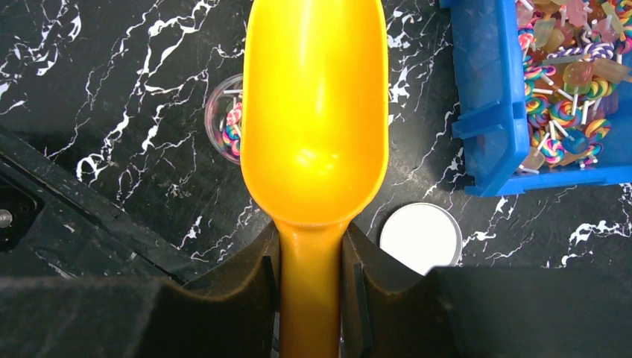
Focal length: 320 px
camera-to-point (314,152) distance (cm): 14.6
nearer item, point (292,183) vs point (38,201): point (292,183)
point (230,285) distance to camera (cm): 7.2
